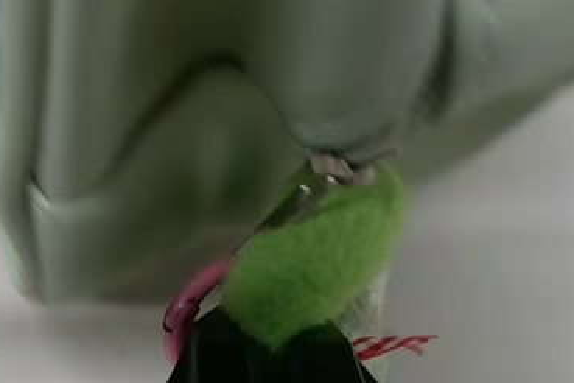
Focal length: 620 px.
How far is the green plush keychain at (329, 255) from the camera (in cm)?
7.6
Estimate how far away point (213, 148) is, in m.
0.085
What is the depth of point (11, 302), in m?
0.139
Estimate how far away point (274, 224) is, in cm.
7.5
